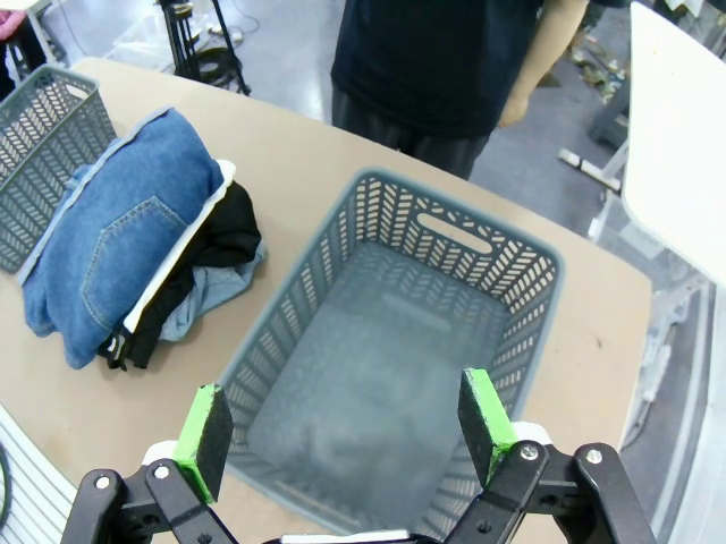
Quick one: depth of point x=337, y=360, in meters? Point x=337, y=360 lies at roughly 0.436 m from the camera.
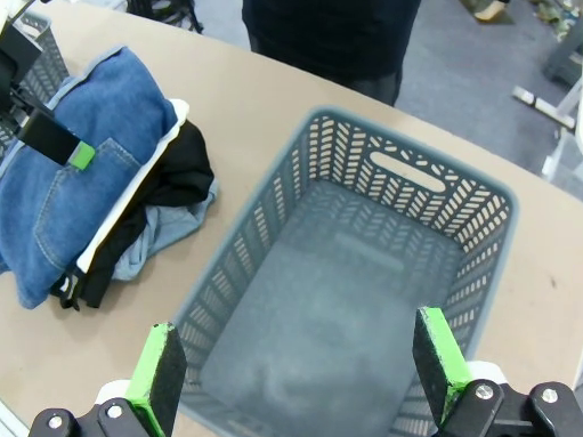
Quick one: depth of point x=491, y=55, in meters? Point x=491, y=55 lies at roughly 1.835 m from the camera.
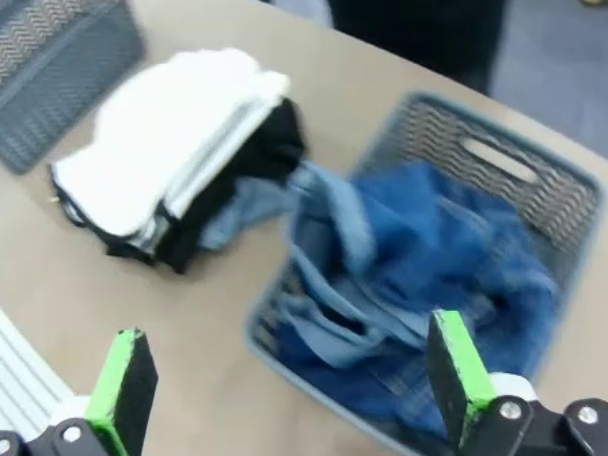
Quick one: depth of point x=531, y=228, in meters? Point x=531, y=228 lies at roughly 0.528 m from the camera.
